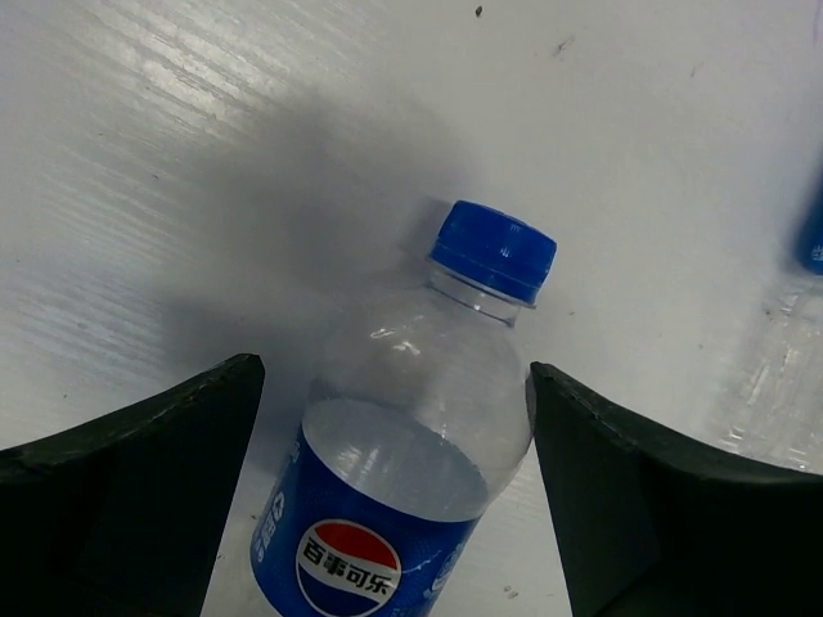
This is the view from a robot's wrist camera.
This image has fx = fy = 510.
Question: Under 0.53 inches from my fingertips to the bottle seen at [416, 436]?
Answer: No

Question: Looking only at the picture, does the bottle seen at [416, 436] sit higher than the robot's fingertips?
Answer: No

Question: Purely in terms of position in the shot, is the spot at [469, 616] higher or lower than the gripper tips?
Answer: Lower

